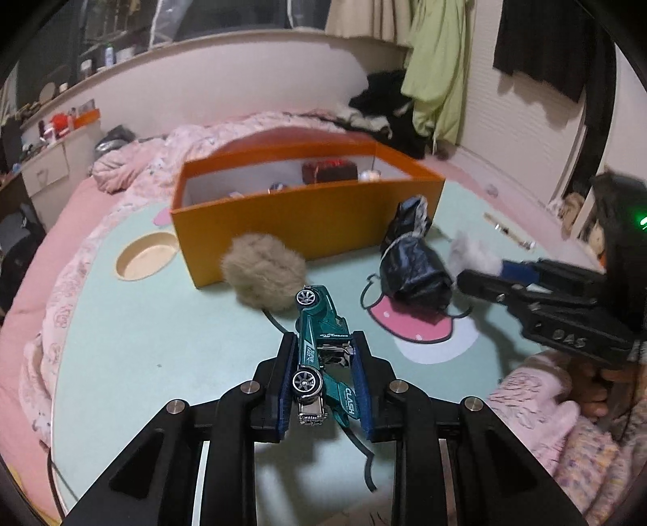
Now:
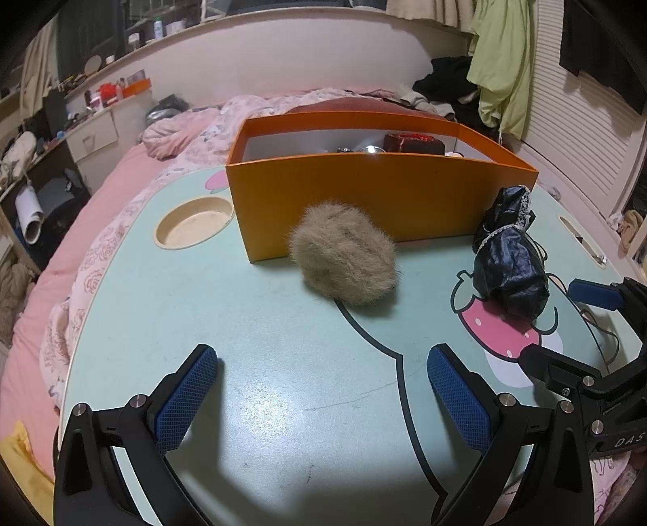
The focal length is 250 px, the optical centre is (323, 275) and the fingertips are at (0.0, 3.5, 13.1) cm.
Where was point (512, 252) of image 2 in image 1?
[409, 257]
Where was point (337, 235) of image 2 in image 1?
[255, 258]
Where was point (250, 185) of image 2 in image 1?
[189, 226]
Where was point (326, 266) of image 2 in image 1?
[249, 282]
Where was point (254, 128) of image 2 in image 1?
[191, 169]
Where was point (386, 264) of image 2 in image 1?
[296, 276]
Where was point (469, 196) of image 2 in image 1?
[371, 212]
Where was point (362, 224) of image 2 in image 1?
[276, 247]
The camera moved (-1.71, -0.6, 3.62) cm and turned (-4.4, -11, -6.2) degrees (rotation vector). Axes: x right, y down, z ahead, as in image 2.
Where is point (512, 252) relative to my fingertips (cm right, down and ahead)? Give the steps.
Match in image 1: (409, 257)
Lens distortion: too large to triangulate
Depth ~ 11.6 cm
Right of the camera ~ 11.1 cm
Down from the camera ~ -1.4 cm
From the fingertips = (right, down, depth) - fingertips = (11.1, -1.4, 11.6) - (0.0, 3.5, 13.1) = (11.1, -4.9, -1.5) cm
Would the fingertips close on that exact spot? no
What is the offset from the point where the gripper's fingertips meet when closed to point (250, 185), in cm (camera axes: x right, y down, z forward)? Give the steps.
Match in image 1: (189, 226)
Lens distortion: too large to triangulate
Depth ~ 11.3 cm
Right of the camera ~ -3.6 cm
Down from the camera ~ -4.4 cm
From the fingertips = (right, down, depth) - fingertips = (-3.6, -4.4, 11.3) - (0.0, 3.5, 13.1) = (-3.6, -7.9, -1.8) cm
Would the fingertips close on that exact spot? no
